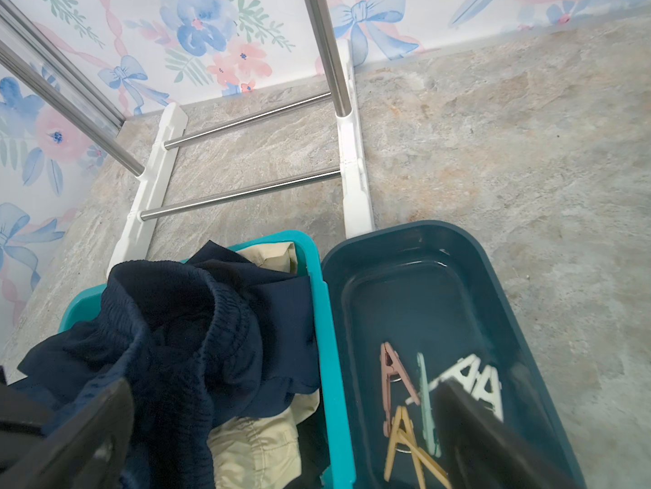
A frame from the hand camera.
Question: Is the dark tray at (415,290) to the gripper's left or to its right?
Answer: right

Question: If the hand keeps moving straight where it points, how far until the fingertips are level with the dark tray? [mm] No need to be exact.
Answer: around 222 mm

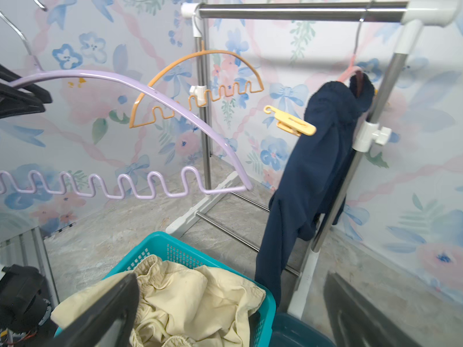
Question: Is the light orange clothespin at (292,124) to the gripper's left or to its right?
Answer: right

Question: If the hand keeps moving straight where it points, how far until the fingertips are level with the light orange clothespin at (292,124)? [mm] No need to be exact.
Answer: around 203 mm

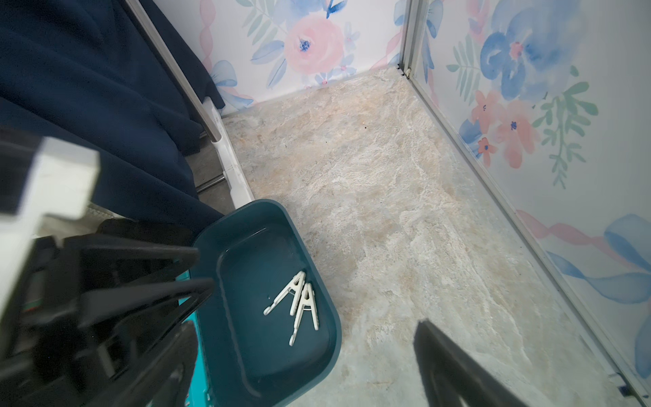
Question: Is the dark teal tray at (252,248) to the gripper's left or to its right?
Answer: left

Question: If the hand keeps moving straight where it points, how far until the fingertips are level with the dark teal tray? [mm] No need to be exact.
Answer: around 260 mm

